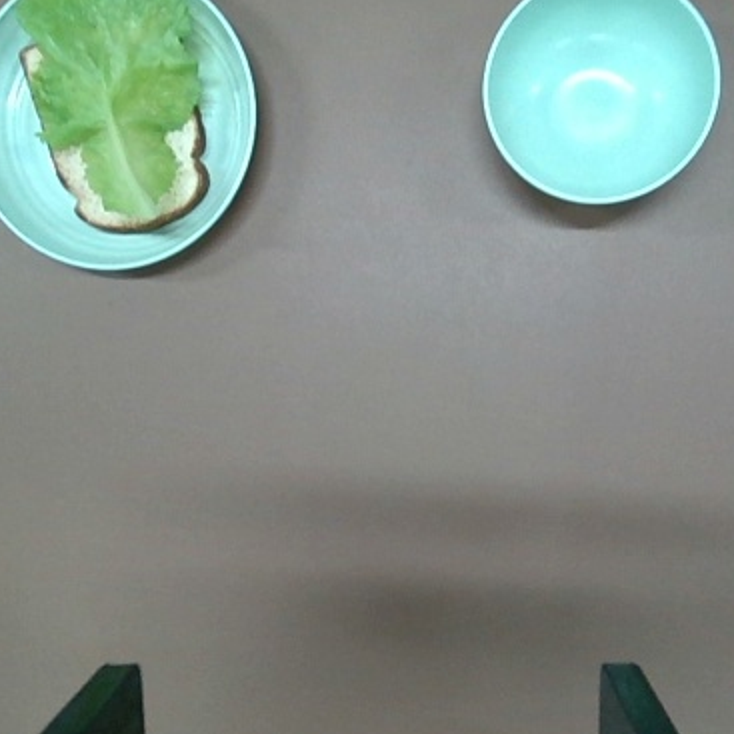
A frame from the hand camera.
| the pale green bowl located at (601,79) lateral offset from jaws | Right: 12.2 centimetres. |
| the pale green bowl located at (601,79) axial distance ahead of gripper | 34.3 centimetres. |
